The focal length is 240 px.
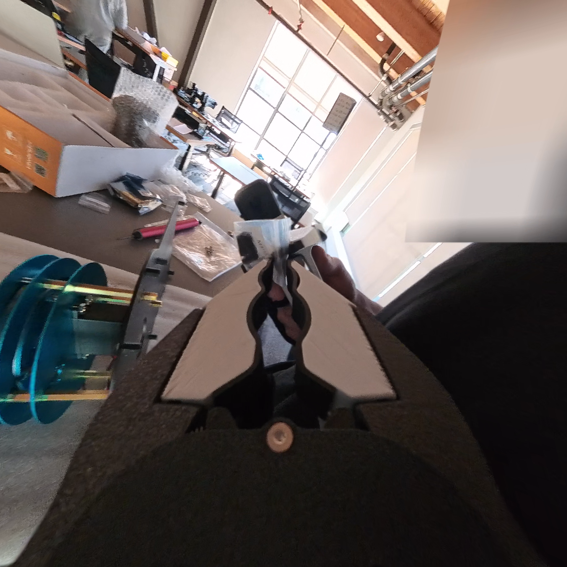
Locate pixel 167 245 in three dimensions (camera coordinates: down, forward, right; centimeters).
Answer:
(-4.5, 27.9, -13.6)

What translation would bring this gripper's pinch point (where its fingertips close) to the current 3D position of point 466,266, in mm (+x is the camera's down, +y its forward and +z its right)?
(-2, 75, 175)

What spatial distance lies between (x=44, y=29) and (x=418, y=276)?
99.62 inches

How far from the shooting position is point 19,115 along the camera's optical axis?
356mm

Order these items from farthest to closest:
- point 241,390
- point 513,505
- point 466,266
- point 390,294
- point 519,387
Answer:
point 390,294 → point 466,266 → point 519,387 → point 513,505 → point 241,390

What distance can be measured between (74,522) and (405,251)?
293.6cm

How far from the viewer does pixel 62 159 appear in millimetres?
341

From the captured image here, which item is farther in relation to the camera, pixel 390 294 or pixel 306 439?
pixel 390 294

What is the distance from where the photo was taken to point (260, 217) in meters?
0.28

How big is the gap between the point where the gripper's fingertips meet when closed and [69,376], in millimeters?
189

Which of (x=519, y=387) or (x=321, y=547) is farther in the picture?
(x=519, y=387)

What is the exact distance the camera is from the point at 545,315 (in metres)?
0.16

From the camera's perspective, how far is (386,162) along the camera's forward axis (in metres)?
4.97

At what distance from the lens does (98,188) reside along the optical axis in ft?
1.45

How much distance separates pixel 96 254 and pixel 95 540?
392 millimetres

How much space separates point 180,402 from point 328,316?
5.6 cm

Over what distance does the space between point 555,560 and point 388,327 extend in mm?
166

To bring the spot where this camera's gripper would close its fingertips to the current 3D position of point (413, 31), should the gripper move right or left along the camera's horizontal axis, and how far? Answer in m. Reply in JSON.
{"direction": "right", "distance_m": 1.813}

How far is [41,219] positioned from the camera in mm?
329

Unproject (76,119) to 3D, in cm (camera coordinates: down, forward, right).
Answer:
(-28.4, 41.0, -35.6)

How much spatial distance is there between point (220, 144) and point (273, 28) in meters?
3.23

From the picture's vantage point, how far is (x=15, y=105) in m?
0.37

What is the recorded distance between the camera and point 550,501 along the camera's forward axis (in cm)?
12.2

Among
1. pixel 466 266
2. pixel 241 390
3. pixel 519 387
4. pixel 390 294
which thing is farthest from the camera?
pixel 390 294

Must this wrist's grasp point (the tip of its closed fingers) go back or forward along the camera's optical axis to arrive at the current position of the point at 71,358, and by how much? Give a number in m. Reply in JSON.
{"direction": "forward", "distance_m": 0.030}

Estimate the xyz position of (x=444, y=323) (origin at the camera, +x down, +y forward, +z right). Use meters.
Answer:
(0.036, 0.210, 0.142)

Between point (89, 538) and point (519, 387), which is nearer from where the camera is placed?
point (89, 538)
